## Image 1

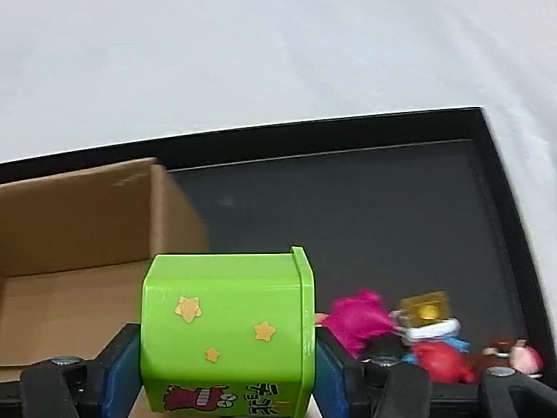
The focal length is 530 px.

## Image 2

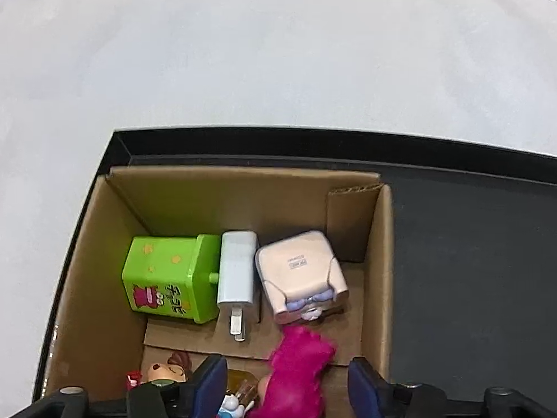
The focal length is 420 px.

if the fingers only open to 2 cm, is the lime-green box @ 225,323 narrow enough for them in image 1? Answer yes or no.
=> no
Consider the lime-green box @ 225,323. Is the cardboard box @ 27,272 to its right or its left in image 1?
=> left
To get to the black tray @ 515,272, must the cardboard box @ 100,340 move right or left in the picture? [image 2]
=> right
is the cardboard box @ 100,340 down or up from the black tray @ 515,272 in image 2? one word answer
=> down
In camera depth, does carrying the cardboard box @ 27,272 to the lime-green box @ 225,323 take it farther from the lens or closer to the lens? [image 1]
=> closer
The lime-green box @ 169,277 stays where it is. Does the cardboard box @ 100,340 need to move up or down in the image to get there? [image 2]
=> up
